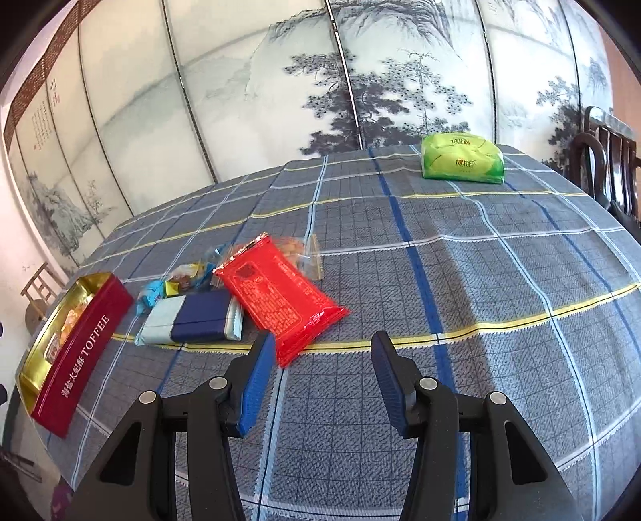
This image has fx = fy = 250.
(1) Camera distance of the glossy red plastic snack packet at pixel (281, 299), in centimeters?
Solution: That's 17.9 centimeters.
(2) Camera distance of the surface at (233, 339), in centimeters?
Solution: That's 17.7 centimeters.
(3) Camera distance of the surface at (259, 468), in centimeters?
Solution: That's 10.3 centimeters.
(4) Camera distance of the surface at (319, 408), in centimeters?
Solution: That's 12.8 centimeters.
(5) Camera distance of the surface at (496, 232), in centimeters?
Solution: That's 20.9 centimeters.
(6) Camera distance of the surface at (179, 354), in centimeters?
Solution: That's 17.9 centimeters.
